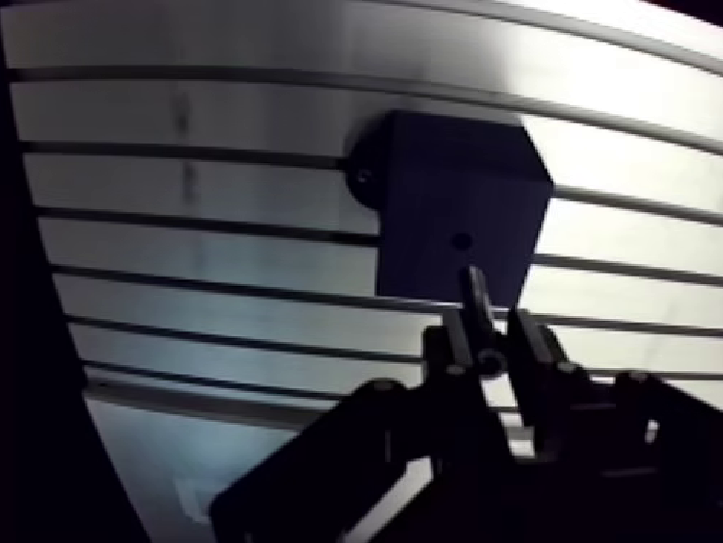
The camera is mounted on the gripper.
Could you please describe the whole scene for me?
A dark block with a hole in its face sits on a pale, metallic-looking surface crossed by long dark grooves. A black gripper reaches in from the bottom with a slim, dark piece between its fingers. The lighting is uneven, with the right side bright and the left side dimmer and slightly bluish.

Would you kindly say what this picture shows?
A dark gripper holding a small rod-like piece is in front of a dark, boxy block with a hole in it, against a pale surface with dark grooves.

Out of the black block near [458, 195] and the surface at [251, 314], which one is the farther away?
The surface at [251, 314]

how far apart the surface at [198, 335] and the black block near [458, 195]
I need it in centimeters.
24.7 cm

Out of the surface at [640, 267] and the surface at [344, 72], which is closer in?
The surface at [344, 72]

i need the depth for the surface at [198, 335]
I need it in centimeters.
40.6 cm

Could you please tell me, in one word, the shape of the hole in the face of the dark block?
Round

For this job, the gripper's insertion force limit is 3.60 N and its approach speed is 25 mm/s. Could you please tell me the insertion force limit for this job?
The insertion force limit is 3.60 N.

